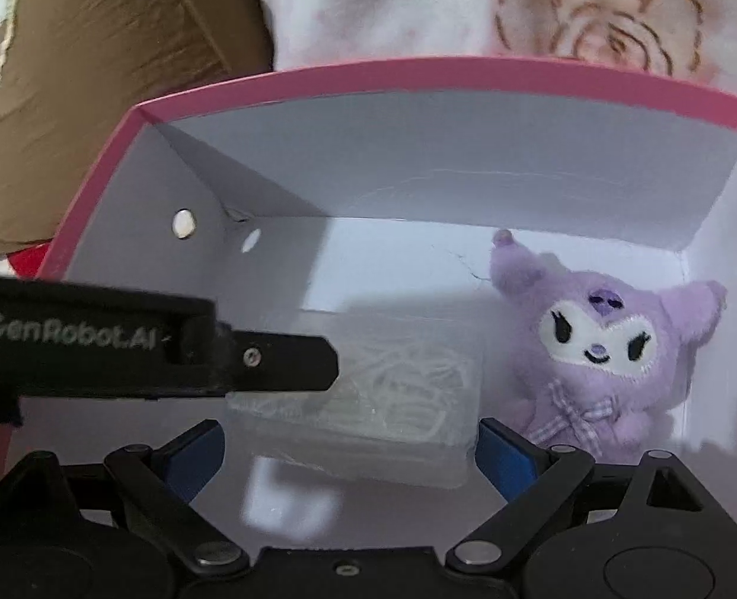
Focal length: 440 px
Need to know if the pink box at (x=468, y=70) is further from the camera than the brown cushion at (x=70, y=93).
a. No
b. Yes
a
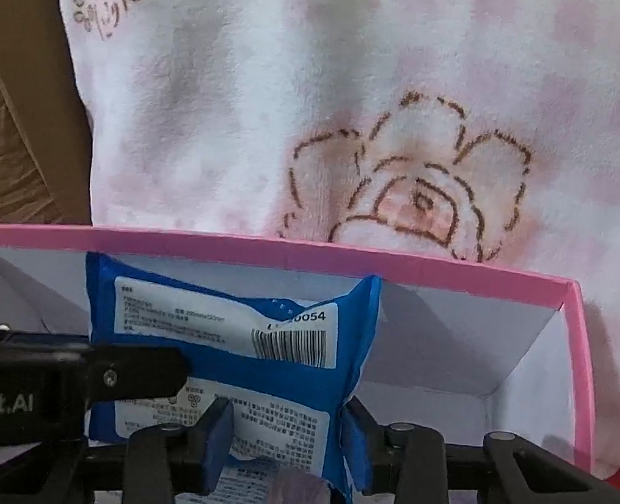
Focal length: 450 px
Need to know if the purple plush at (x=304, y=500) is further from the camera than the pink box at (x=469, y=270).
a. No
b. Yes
b
